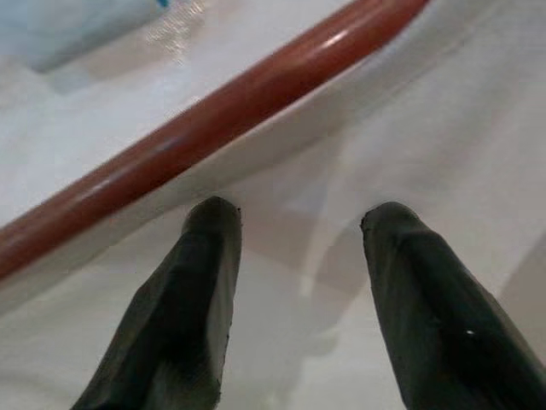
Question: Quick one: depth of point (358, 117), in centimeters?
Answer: 9.4 cm.

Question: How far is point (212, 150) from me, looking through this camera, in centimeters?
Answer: 8.4 cm.

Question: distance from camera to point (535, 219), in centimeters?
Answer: 10.6 cm.

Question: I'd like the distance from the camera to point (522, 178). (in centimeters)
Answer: 10.0 cm.

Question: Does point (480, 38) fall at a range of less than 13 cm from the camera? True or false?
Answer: True.

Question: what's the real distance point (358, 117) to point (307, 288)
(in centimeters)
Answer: 6.0 cm.

